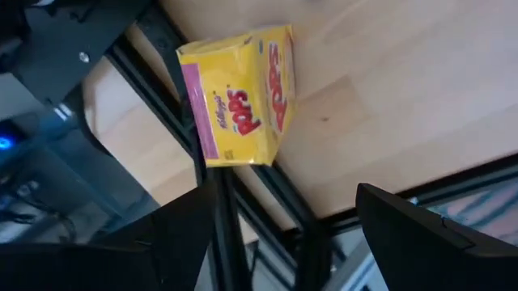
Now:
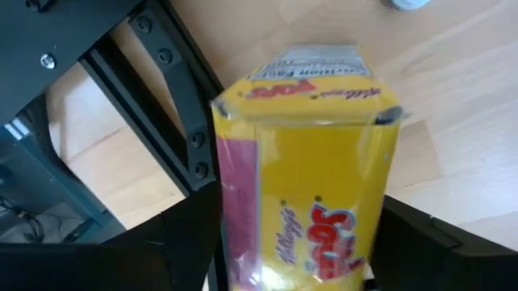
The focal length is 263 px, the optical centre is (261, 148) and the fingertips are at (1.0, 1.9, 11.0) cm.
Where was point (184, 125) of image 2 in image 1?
[178, 90]
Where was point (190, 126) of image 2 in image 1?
[181, 91]
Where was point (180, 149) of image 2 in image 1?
[178, 114]
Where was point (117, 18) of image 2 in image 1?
[128, 22]
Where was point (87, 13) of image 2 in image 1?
[109, 20]
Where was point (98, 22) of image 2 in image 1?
[116, 25]
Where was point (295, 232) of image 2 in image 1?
[223, 108]
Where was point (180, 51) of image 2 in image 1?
[172, 40]
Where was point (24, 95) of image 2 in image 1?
[68, 84]
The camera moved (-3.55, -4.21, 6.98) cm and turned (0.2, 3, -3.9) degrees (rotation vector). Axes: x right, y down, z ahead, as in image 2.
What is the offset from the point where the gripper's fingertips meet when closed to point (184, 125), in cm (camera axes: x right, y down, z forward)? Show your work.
Match in image 1: (178, 90)
Lens distortion: small
Without the rotation = (178, 90) rotated by (-0.2, -3, 3.9) degrees = (167, 84)
Shift in y = 84 - 125 = -41 px
Pixels from centre = 84 - 148 = -64 px
Depth = (focal length × move down - pixels from centre × move ahead) / shift = (263 × (-4.21) - (-64) × 6.98) / (-41) = (-1107.23 - (-446.72)) / (-41) = -660.51 / (-41) = 16.1 cm
Right of the camera = (x - centre x) × depth / focal length = (184 - 261) × 16.1 / 263 = -4.7 cm
Down from the camera = (y - centre y) × depth / focal length = (125 - 148) × 16.1 / 263 = -1.4 cm
Offset = (right, down, depth) - fingertips = (-4.7, -1.4, 16.1) - (1.0, 1.9, 11.0) = (-5.7, -3.3, 5.1) cm
Between the fingers? no
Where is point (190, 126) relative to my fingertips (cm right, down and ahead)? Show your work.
Match in image 1: (181, 91)
Lens distortion: small
Without the rotation = (181, 91) rotated by (-0.2, -3, 3.9) degrees = (170, 85)
Shift in y = 85 - 126 = -41 px
Pixels from centre = 85 - 148 = -63 px
Depth = (focal length × move down - pixels from centre × move ahead) / shift = (263 × (-4.21) - (-63) × 6.98) / (-41) = (-1107.23 - (-439.74)) / (-41) = -667.49 / (-41) = 16.3 cm
Right of the camera = (x - centre x) × depth / focal length = (190 - 261) × 16.3 / 263 = -4.4 cm
Down from the camera = (y - centre y) × depth / focal length = (126 - 148) × 16.3 / 263 = -1.4 cm
Offset = (right, down, depth) - fingertips = (-4.4, -1.4, 16.3) - (1.0, 1.9, 11.0) = (-5.4, -3.3, 5.3) cm
Between the fingers? no
